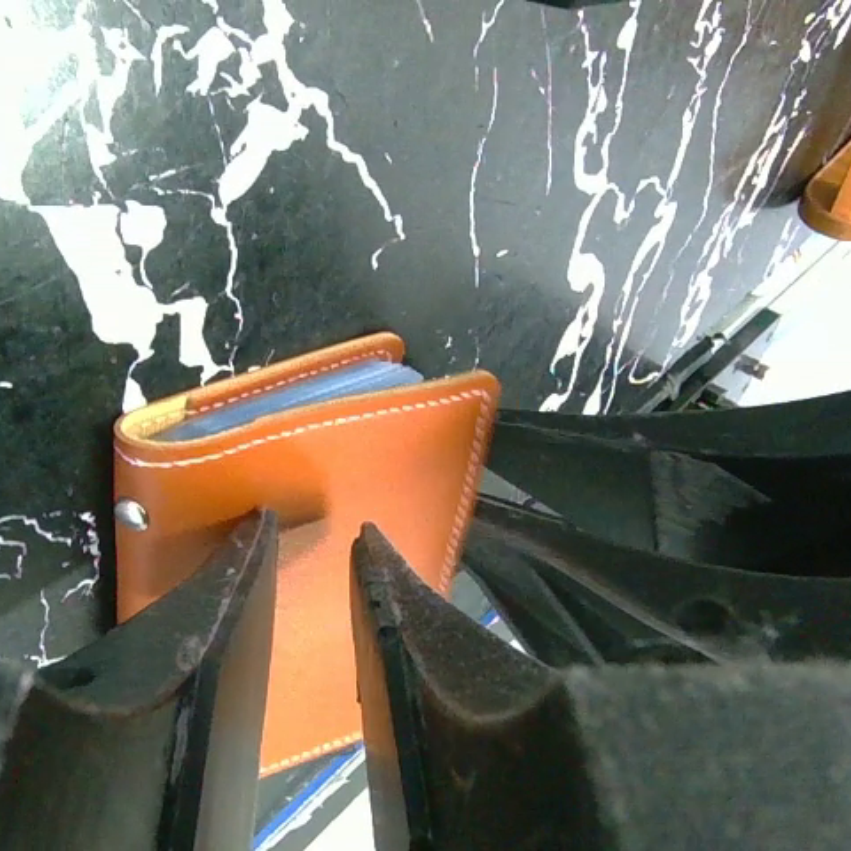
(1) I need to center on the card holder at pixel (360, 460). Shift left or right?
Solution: Right, as far as I can tell.
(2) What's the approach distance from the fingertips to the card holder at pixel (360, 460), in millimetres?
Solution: Approx. 12 mm.
